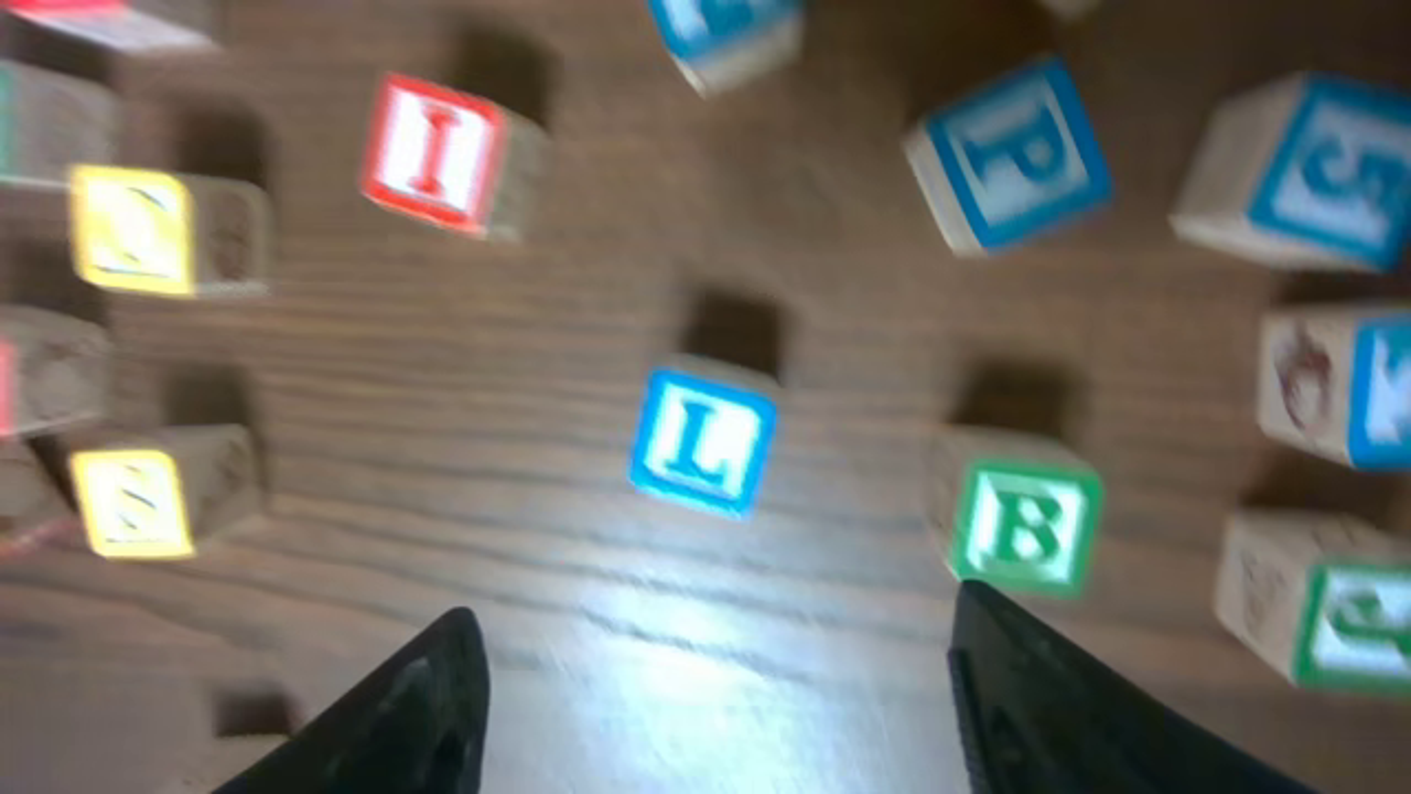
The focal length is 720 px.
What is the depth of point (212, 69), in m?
0.199
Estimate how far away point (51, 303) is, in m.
0.219
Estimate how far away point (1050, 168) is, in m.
0.149
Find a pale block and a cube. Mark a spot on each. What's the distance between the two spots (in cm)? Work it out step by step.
Pale block: pixel (168, 481), depth ≈ 19.0 cm
Cube: pixel (168, 228), depth ≈ 17.6 cm
Offset across the image ≈ 6.6 cm
Depth offset = 19.0 - 17.6 = 1.4 cm
Straight-line distance = sqrt(offset across the image^2 + depth offset^2) = sqrt(6.6^2 + 1.4^2) = 6.7 cm
